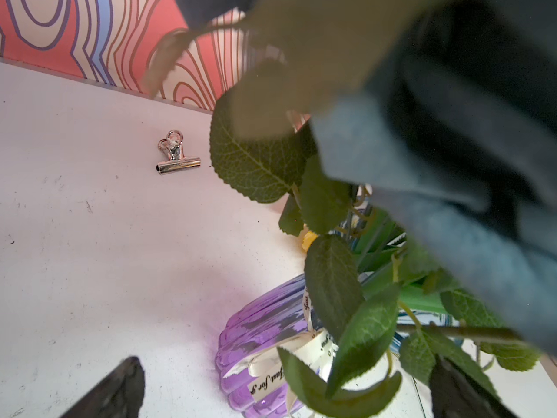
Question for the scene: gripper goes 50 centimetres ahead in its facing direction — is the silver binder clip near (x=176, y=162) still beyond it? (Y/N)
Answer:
N
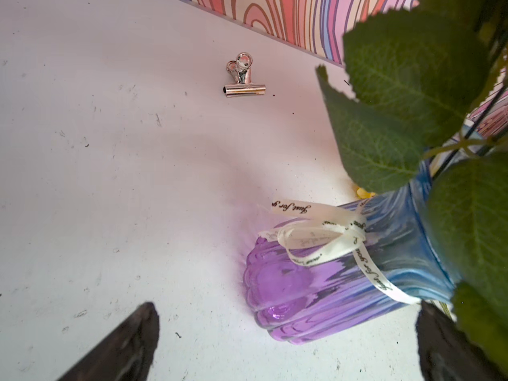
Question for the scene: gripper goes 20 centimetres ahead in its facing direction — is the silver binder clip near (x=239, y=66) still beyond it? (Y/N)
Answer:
Y
